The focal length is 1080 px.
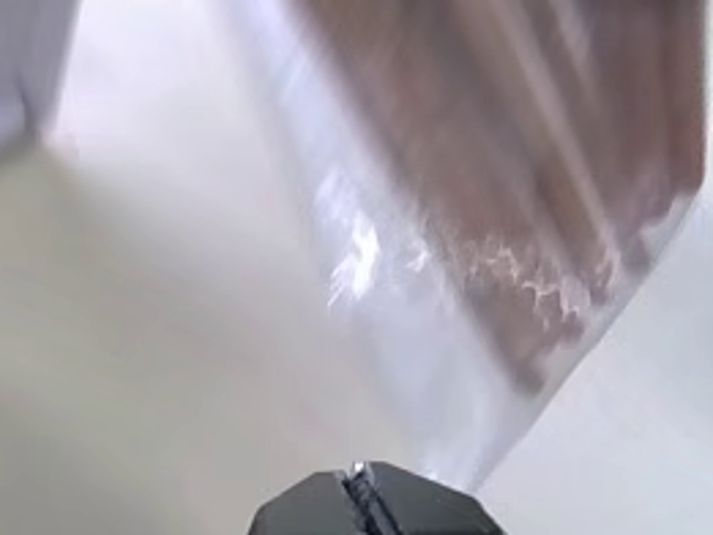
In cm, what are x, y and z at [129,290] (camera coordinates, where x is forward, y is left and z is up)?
(21.4, 4.6, -0.5)

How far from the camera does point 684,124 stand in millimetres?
170

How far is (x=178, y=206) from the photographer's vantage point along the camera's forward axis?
236 millimetres

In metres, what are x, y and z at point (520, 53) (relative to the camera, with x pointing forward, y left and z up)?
(0.137, -0.020, 0.026)

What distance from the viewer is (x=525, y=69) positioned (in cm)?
13.9

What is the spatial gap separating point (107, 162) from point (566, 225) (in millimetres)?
119

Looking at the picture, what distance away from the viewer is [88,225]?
0.223 metres

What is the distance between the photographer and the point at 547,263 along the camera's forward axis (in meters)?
0.151

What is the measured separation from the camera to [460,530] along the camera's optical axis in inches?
2.97

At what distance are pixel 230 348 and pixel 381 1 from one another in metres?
0.102

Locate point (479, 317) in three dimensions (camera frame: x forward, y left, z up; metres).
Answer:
(0.143, -0.016, -0.007)

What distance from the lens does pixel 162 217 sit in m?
0.231

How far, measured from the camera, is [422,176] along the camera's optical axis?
0.130 m

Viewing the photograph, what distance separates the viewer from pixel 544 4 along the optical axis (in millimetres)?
143
